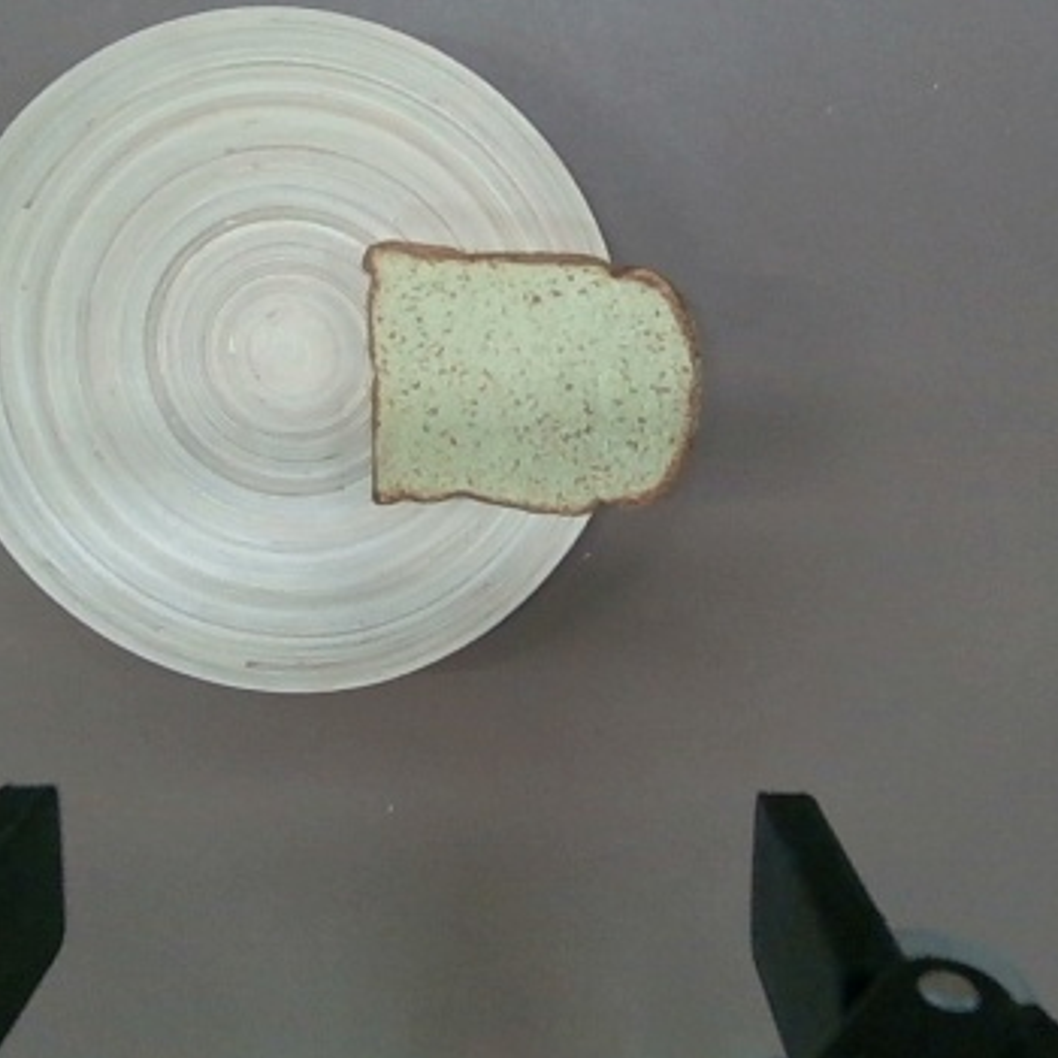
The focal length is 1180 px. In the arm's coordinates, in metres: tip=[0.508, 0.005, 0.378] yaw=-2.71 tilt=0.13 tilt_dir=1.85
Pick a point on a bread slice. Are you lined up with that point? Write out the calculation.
Bread slice: at (533, 376)
Where the gripper would land: (477, 348)
Offset right in the picture ≈ 0.023 m
Offset up in the picture ≈ -0.010 m
Picture right, in the arm's axes = (cos(yaw), sin(yaw)) = (cos(-2.71), sin(-2.71)) = (-0.908, -0.418)
Picture up, in the arm's axes = (-sin(yaw), cos(yaw)) = (0.418, -0.908)
Move = offset right × picture right + offset up × picture up = 0.023 × (-0.908, -0.418) + (-0.010) × (0.418, -0.908) = (-0.025, -0.001) m
Goal = tip + move = (0.508, 0.005) + (-0.025, -0.001) = (0.483, 0.004) m
Distance to move = √((-0.025)² + (-0.001)²) = 0.025 m
Lined up (within 0.02 m)? 0.025 ≥ 0.02, so no
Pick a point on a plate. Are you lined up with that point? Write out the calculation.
Plate: at (152, 352)
Where the gripper would land: (477, 348)
Offset right in the picture ≈ -0.149 m
Offset up in the picture ≈ -0.005 m
Picture right, in the arm's axes = (cos(yaw), sin(yaw)) = (cos(-2.71), sin(-2.71)) = (-0.908, -0.418)
Picture up, in the arm's axes = (-sin(yaw), cos(yaw)) = (0.418, -0.908)
Move = offset right × picture right + offset up × picture up = -0.149 × (-0.908, -0.418) + (-0.005) × (0.418, -0.908) = (0.133, 0.067) m
Goal = tip + move = (0.508, 0.005) + (0.133, 0.067) = (0.641, 0.072) m
Distance to move = √(0.133² + 0.067²) = 0.149 m
Lined up (within 0.02 m)? 0.149 ≥ 0.02, so no
